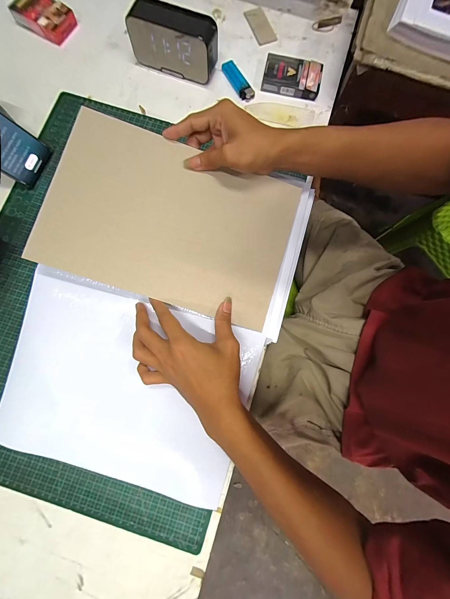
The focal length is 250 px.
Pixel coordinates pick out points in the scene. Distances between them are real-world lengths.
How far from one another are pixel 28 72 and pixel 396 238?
0.966 m

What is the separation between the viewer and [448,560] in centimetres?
20.4

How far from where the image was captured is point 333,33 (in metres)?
0.494

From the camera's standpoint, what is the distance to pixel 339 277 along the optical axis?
19.69 inches

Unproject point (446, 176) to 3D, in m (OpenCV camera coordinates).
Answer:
(0.283, -0.157, 0.331)

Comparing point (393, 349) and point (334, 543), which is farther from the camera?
point (393, 349)

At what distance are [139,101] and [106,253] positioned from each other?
1.035 feet

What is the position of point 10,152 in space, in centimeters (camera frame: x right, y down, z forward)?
(-32.2, -22.0, 38.1)

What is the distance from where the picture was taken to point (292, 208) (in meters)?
0.361

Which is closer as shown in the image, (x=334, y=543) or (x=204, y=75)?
(x=334, y=543)

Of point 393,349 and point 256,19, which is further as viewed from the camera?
point 256,19

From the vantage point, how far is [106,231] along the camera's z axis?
0.320 m

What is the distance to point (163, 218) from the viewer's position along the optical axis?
33.1cm

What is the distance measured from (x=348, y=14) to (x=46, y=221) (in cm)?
67.6

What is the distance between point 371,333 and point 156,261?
344 mm

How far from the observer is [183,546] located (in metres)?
0.318

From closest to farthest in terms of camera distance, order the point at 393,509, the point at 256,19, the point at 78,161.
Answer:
1. the point at 78,161
2. the point at 256,19
3. the point at 393,509

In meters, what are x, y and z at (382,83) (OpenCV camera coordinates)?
(0.242, -0.332, 0.399)

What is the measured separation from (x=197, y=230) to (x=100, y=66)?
40.1cm

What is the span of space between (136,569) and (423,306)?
50.5cm

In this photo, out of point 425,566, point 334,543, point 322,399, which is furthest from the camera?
point 322,399

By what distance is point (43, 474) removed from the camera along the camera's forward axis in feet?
1.082

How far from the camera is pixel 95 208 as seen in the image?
32.1 cm
